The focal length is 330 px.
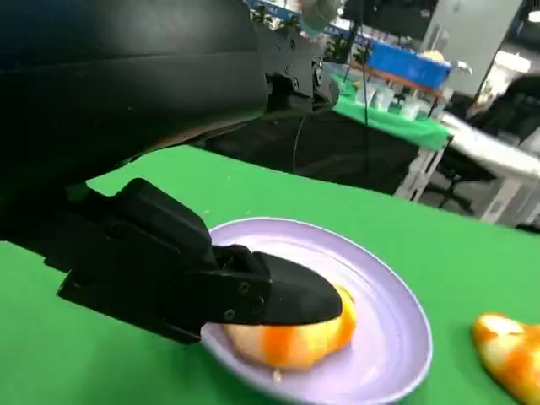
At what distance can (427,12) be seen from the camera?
6.734 feet

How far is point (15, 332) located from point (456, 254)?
1.524 feet

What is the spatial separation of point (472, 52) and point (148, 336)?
1474 mm

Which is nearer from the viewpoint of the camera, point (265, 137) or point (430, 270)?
point (430, 270)

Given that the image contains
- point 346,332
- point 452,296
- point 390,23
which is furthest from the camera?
point 390,23

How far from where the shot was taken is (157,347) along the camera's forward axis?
206 millimetres

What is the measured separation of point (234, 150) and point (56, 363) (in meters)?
0.824

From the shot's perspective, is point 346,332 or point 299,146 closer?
point 346,332

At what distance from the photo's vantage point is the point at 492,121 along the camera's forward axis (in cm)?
243.7

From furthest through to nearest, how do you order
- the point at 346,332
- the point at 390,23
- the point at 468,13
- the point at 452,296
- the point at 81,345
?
1. the point at 390,23
2. the point at 468,13
3. the point at 452,296
4. the point at 346,332
5. the point at 81,345

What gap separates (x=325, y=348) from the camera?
0.214 metres

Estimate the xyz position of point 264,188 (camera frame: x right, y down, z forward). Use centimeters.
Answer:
(-1.4, -2.1, 46.3)

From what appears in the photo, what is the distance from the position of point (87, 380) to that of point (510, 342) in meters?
0.304

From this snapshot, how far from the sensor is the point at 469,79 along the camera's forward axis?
122.6 centimetres

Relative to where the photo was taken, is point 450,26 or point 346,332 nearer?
point 346,332

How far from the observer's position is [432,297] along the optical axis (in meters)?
0.337

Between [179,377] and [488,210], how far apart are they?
1342mm

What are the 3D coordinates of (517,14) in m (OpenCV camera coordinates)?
(0.815, -0.637, 1.102)

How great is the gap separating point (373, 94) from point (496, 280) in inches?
27.97

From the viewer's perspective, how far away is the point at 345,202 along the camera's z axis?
0.495 m

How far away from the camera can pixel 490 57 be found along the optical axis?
45.44 inches

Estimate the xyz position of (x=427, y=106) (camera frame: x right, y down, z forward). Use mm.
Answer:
(495, -316, 1072)

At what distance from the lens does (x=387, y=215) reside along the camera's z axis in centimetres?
49.3
